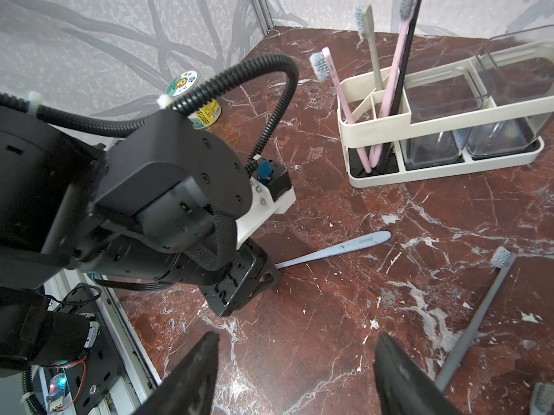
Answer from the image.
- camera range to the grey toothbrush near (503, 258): 24.7 centimetres
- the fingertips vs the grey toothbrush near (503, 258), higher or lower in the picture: lower
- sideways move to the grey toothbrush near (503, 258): right by 22.1 centimetres
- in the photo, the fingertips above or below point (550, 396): above
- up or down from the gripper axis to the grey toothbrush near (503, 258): down
